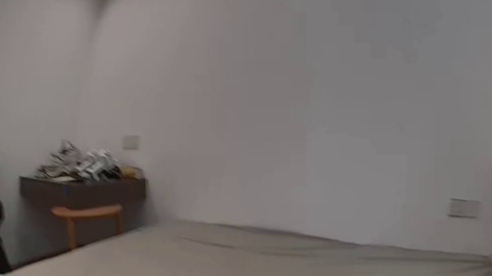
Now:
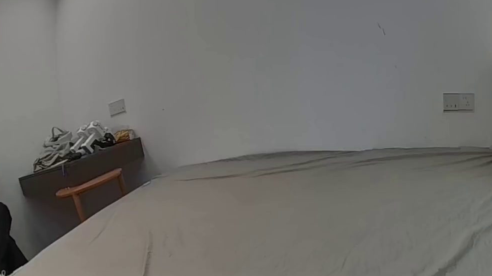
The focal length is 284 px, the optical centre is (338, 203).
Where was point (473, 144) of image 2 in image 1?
[472, 252]
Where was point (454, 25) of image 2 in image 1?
[471, 132]
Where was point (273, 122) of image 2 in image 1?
[280, 199]
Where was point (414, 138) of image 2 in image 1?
[416, 239]
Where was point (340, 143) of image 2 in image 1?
[342, 233]
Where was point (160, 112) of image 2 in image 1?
[172, 161]
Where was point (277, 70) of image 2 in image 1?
[294, 149]
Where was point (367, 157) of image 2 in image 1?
[367, 254]
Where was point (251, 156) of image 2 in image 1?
[252, 228]
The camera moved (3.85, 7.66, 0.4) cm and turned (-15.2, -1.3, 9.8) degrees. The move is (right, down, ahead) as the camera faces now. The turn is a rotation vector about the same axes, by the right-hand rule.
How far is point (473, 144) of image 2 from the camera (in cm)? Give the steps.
In image 1: (472, 252)
Lens distortion: too large to triangulate
Depth ≈ 143.8 cm
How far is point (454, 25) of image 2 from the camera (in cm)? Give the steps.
In image 1: (471, 132)
Lens distortion: too large to triangulate
Depth ≈ 120.5 cm
